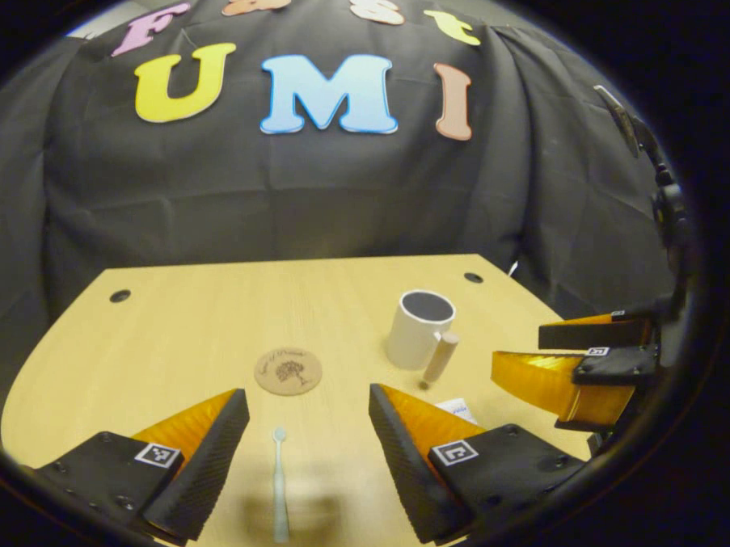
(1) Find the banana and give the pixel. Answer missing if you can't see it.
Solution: missing
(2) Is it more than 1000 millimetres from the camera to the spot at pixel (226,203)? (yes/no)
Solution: No.
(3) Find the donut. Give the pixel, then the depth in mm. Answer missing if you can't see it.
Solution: missing
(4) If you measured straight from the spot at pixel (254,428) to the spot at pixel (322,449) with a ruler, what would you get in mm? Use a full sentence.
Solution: The spot at pixel (322,449) lies at a distance from the spot at pixel (254,428) of about 84 millimetres.
